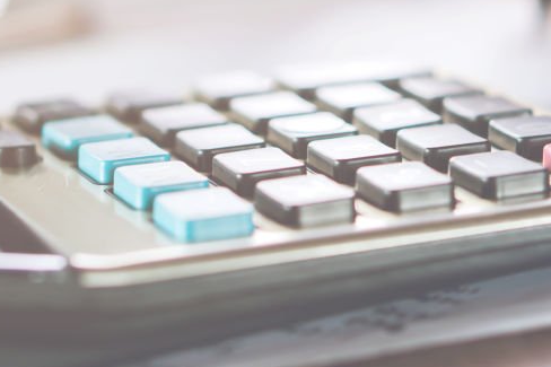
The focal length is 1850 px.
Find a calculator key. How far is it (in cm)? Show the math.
Pixel: (342, 75)
Edges: (277, 78), (427, 69)
Size in the image = sqrt((427 - 277)**2 + (78 - 69)**2) = 150 px
Real size ~ 2.8 cm
Distance = focal length * real size / size in the image = 1850 * 2.8 / 150 = 34.5 cm
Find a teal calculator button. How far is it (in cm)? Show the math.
Pixel: (203, 215)
Edges: (154, 213), (253, 216)
Size in the image = sqrt((253 - 154)**2 + (216 - 213)**2) = 99 px
Real size ~ 1.4 cm
Distance = focal length * real size / size in the image = 1850 * 1.4 / 99 = 26.2 cm
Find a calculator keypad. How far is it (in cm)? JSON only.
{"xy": [293, 147], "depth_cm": 30.2}
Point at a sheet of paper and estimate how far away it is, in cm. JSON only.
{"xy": [478, 316], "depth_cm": 26.8}
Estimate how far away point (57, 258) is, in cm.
25.4
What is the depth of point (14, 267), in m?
0.253
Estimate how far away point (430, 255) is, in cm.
26.6
